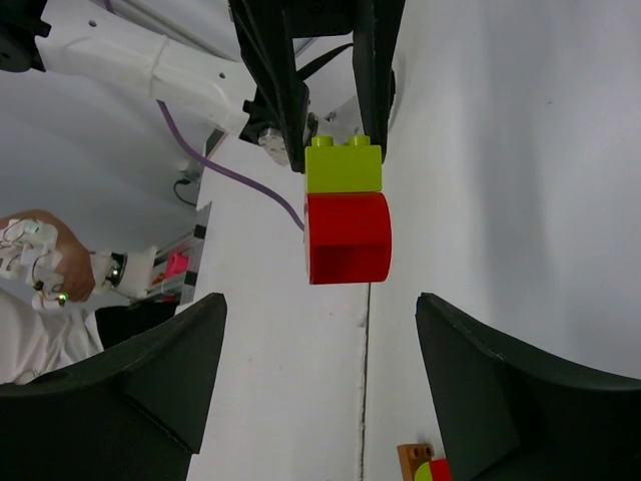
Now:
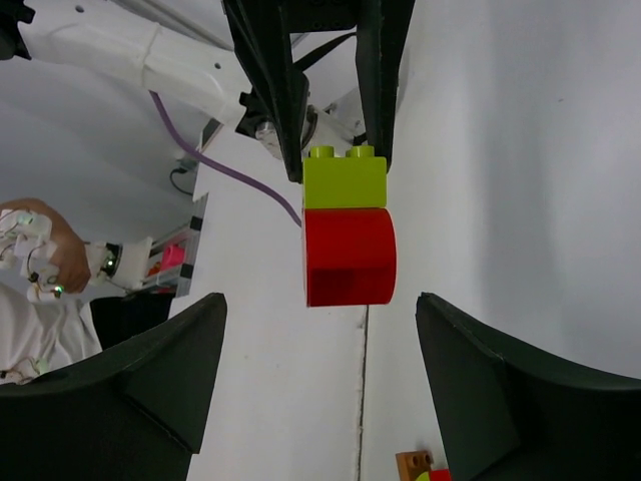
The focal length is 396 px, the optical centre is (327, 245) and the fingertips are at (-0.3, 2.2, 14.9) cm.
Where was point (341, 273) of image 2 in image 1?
[338, 252]
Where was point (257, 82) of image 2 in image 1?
[262, 81]
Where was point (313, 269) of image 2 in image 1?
[316, 246]
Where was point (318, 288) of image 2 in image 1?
[320, 264]
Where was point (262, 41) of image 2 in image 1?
[268, 42]
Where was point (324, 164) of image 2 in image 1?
[324, 152]
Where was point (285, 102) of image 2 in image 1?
[289, 97]
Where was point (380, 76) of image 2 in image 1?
[374, 72]
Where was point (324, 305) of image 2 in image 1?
[325, 282]
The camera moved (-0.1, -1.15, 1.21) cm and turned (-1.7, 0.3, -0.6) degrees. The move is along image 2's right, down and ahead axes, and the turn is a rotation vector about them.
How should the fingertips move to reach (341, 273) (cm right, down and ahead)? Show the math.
Same point in image 1: (338, 252)
Lens distortion: small
Corrected for the turn = (338, 252) rotated by (1.7, -0.3, 0.6) degrees = (336, 240)
Parallax in y = 240 - 273 = -33 px
Pixels from centre = 240 - 245 = -5 px
Depth = (focal length * move down - pixels from centre * move ahead) / parallax = (396 * (-1.15) - (-5) * 1.21) / (-33) = (-455.4 - (-6.05)) / (-33) = -449.35 / (-33) = 13.6 cm
Right of the camera = (x - centre x) * depth / focal length = (341 - 327) * 13.6 / 396 = 0.5 cm
Down from the camera = (y - centre y) * depth / focal length = (273 - 245) * 13.6 / 396 = 1.0 cm
From the fingertips = (right, down, depth) - fingertips = (0.5, 1.0, 13.6) - (-0.3, 2.2, 14.9) = (0.8, -1.2, -1.3) cm
Between the fingers? maybe
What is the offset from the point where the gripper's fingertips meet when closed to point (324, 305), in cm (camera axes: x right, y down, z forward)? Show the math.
Same point in image 1: (325, 282)
Lens distortion: small
Corrected for the turn = (325, 282) rotated by (1.7, -0.3, 0.6) degrees = (323, 270)
Parallax in y = 270 - 305 = -35 px
Pixels from centre = 270 - 245 = 25 px
Depth = (focal length * move down - pixels from centre * move ahead) / parallax = (396 * (-1.15) - 25 * 1.21) / (-35) = (-455.4 - 30.25) / (-35) = -485.65 / (-35) = 13.9 cm
Right of the camera = (x - centre x) * depth / focal length = (324 - 327) * 13.9 / 396 = -0.1 cm
Down from the camera = (y - centre y) * depth / focal length = (305 - 245) * 13.9 / 396 = 2.1 cm
From the fingertips = (right, down, depth) - fingertips = (-0.1, 2.1, 13.9) - (-0.3, 2.2, 14.9) = (0.2, -0.1, -1.0) cm
Between the fingers? yes
